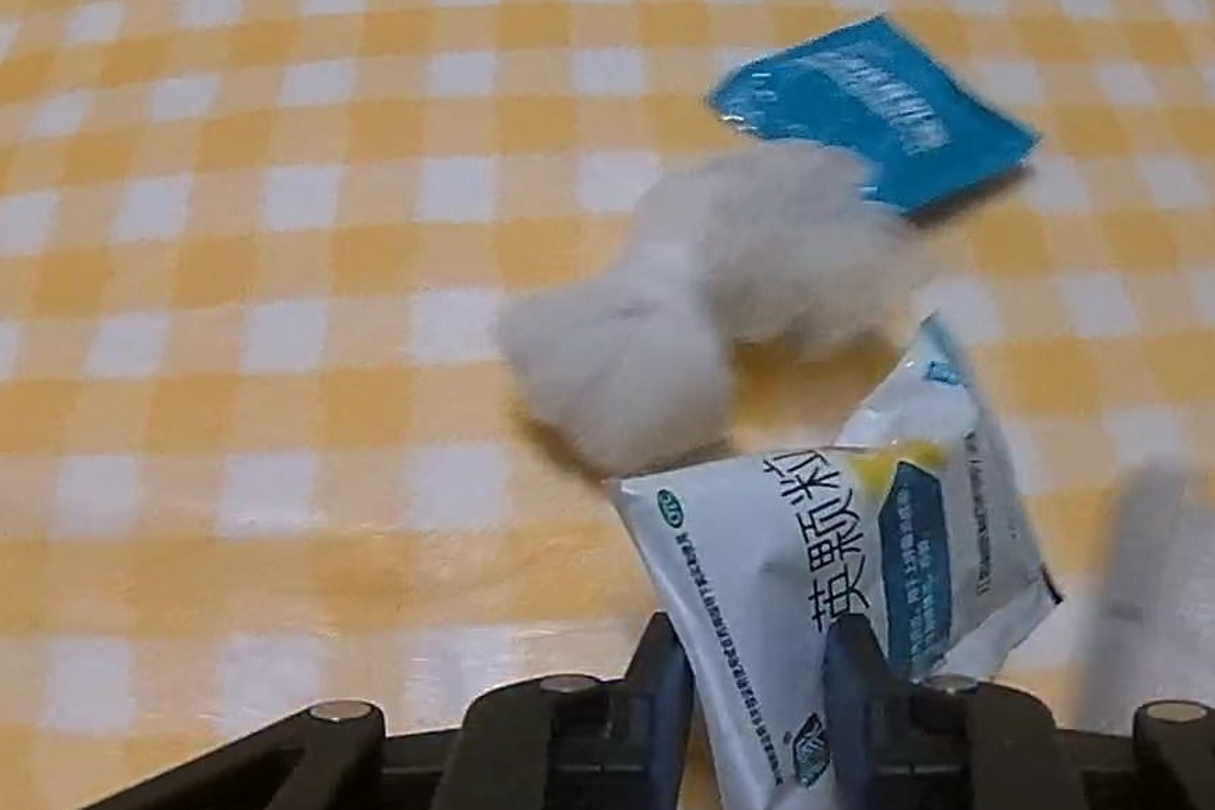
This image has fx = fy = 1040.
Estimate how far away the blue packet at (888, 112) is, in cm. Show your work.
Actual size ≈ 6.7 cm
Edge pixels: (776, 54), (1002, 172)
Apparent size = √((1002 - 776)² + (172 - 54)²) = 255 px
Distance = focal length · actual size / apparent size = 1040 · 6.7 / 255 = 27.3 cm
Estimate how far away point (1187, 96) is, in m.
0.294
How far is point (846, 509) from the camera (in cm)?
15.2
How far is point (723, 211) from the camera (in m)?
0.196
